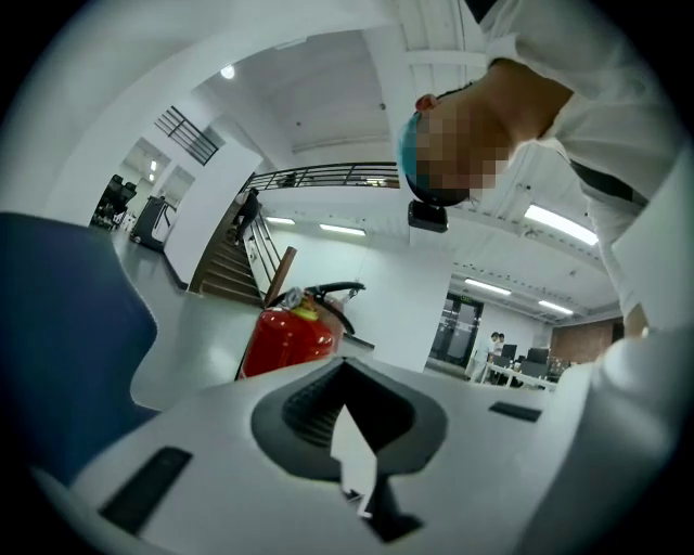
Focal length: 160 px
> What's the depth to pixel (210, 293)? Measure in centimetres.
182.4
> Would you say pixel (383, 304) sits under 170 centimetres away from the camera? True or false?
false
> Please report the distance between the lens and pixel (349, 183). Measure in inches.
123.2
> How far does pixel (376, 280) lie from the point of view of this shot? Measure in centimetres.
335.0
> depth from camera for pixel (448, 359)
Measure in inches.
161.0
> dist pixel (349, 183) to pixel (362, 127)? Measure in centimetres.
284.0
